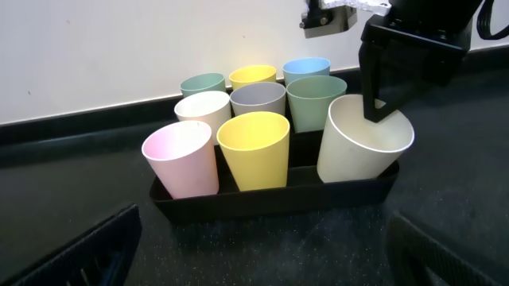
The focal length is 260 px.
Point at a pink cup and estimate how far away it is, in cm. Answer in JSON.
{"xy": [177, 148], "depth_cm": 31.8}
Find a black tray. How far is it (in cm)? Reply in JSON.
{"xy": [308, 195], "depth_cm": 26.9}
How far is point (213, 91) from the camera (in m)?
0.398
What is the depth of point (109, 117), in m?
0.527
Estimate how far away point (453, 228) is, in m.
0.235
